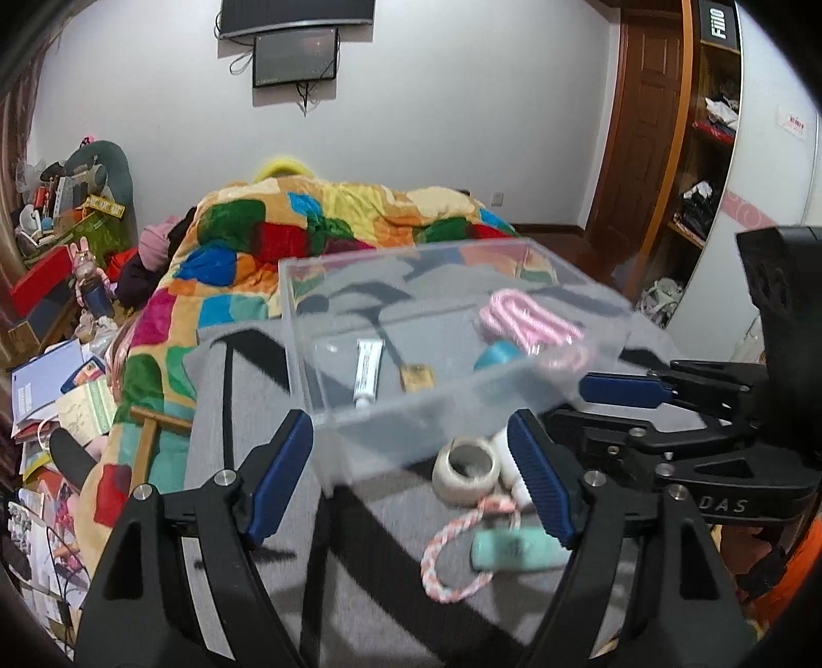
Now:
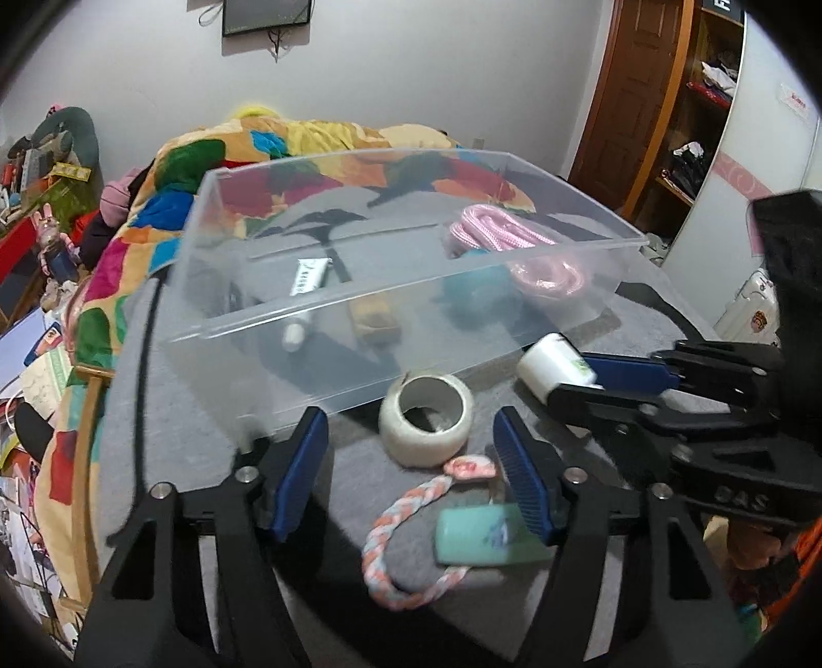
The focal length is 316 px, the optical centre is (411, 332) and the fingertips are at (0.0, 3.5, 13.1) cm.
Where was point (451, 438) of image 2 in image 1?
[483, 484]
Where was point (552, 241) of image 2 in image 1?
[565, 323]
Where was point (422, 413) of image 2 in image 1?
[463, 466]
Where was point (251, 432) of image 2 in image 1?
[334, 483]
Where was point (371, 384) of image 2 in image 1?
[424, 445]
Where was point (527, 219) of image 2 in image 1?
[545, 295]
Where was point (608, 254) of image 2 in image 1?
[611, 324]
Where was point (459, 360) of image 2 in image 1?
[488, 424]
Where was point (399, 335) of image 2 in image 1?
[443, 409]
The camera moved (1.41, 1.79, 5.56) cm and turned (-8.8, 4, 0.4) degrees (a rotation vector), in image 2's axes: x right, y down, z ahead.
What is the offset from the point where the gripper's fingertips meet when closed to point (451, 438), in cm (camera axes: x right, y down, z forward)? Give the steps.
Match in image 1: (483, 484)
Lens distortion: too large to triangulate
Depth ≈ 11.3 cm
Right of the camera ≈ 1.5 cm
Down from the camera ≈ 4.0 cm
Offset = (right, down, depth) − fingertips = (1.5, 4.0, 11.3) − (0.0, 3.5, 13.1) = (1.5, 0.5, -1.8) cm
Between the fingers? yes
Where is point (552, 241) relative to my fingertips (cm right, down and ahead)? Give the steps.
Match in image 1: (565, 323)
Lens distortion: too large to triangulate
Depth ≈ 22.5 cm
Right of the camera ≈ 11.2 cm
Down from the camera ≈ -7.2 cm
Offset = (right, down, depth) − fingertips = (11.2, -7.2, 22.5) − (0.0, 3.5, 13.1) = (11.2, -10.7, 9.4) cm
Between the fingers? no
